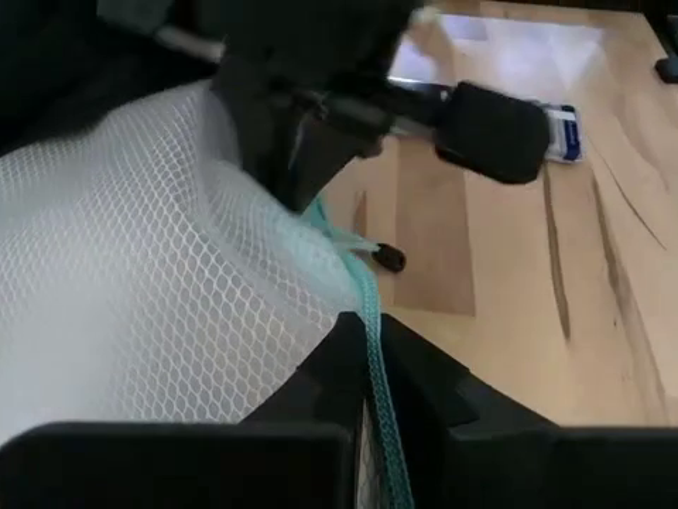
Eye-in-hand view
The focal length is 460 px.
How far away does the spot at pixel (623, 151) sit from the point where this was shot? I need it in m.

0.364

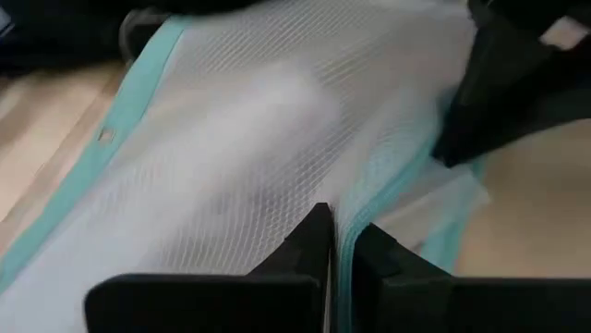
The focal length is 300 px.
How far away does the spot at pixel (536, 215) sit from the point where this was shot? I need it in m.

0.181

